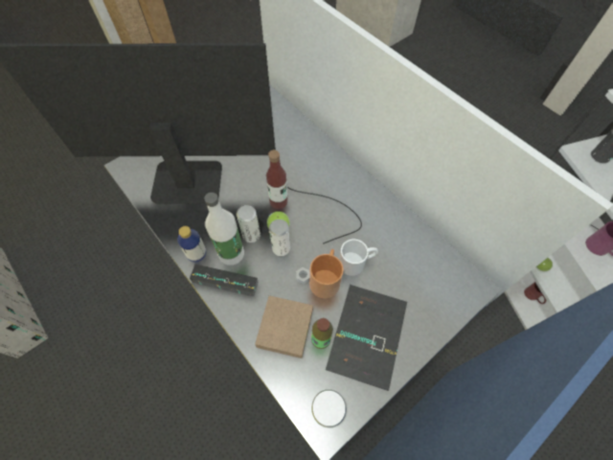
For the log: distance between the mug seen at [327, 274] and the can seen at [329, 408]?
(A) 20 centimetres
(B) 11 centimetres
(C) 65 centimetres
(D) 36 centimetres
(D)
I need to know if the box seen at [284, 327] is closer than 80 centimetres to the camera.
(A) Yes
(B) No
(B)
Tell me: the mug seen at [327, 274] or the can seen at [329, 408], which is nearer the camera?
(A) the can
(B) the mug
(A)
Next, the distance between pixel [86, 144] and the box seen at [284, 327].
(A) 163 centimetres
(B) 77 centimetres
(B)
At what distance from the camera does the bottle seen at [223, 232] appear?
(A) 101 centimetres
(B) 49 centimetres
(A)
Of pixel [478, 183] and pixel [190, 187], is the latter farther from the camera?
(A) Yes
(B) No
(A)
